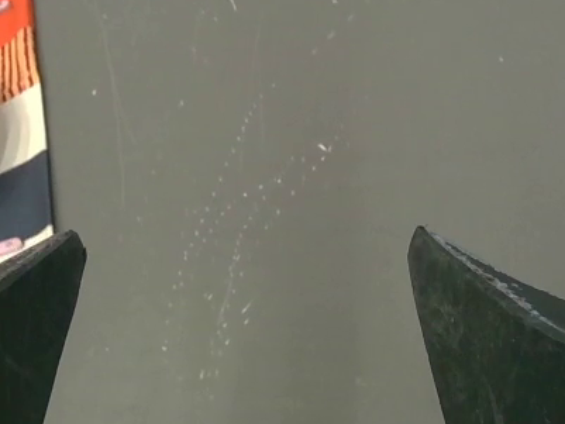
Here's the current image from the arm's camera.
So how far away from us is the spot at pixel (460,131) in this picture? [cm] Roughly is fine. around 47 cm
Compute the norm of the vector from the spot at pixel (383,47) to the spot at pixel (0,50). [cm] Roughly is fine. around 47 cm
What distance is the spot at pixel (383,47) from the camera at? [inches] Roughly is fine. around 20 in
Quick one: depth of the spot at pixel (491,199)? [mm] around 442 mm
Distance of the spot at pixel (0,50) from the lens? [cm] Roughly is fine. around 66 cm
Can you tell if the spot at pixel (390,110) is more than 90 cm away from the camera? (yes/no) no
